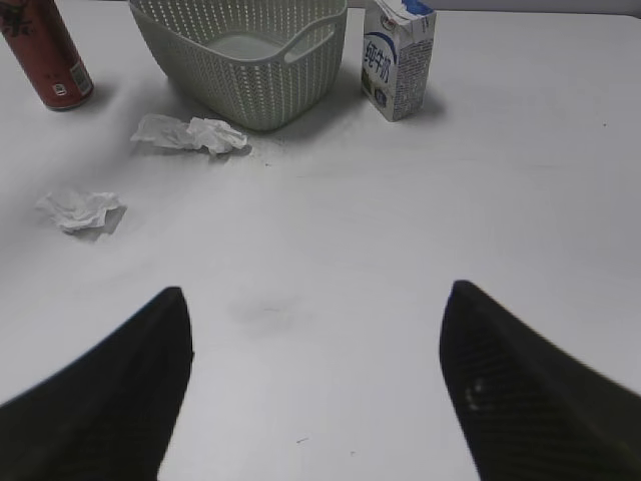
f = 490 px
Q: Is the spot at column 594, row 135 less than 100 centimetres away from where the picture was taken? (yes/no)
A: yes
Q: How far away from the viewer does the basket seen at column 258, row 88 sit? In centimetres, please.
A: about 43.3 centimetres
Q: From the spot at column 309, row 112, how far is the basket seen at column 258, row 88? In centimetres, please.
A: about 8.2 centimetres
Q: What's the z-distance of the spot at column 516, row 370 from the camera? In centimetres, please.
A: about 8.3 centimetres
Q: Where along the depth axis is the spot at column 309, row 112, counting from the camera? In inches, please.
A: about 19.8 inches
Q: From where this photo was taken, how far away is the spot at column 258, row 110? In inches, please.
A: about 17.9 inches
